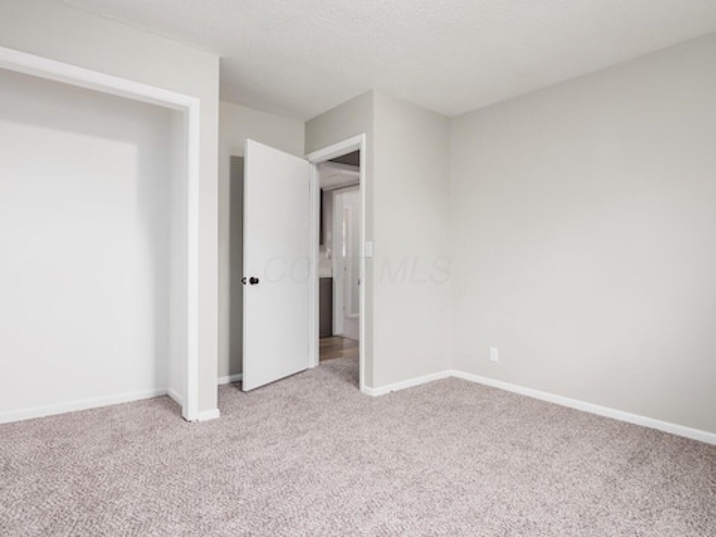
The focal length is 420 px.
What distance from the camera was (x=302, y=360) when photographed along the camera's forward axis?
4.00m

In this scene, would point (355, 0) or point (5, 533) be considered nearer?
point (5, 533)

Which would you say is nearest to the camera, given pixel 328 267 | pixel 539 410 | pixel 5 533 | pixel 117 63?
pixel 5 533

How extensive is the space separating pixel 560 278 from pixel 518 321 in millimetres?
502

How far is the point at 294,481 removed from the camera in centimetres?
200

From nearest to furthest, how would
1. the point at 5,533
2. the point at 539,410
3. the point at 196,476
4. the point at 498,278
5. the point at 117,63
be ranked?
the point at 5,533 < the point at 196,476 < the point at 117,63 < the point at 539,410 < the point at 498,278

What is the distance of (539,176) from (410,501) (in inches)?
103

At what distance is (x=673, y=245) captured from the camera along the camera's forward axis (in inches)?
104

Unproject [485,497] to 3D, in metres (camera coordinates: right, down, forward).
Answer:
(0.57, 1.03, 1.88)

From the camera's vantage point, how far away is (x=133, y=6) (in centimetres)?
229

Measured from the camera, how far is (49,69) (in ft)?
7.34

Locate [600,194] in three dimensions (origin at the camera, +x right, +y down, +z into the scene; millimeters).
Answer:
(1725, -525, 2983)

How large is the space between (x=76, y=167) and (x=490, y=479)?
328 centimetres

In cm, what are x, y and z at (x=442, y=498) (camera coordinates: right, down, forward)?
(37, 103, 186)

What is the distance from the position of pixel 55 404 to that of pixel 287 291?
185cm

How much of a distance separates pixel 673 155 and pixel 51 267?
4.17 m

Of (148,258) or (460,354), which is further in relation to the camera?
(460,354)

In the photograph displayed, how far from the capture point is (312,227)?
4123mm

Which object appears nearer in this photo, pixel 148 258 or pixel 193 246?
pixel 193 246

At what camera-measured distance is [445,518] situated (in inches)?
67.6

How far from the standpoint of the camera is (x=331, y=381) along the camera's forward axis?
3743 millimetres

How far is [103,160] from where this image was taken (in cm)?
305

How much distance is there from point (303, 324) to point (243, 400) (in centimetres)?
101
